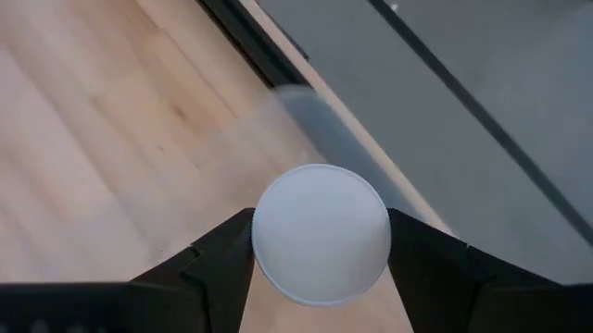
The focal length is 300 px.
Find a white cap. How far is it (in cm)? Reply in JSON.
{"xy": [321, 230], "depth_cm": 9.6}
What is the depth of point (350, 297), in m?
0.09
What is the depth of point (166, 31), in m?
0.23
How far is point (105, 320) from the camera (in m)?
0.04
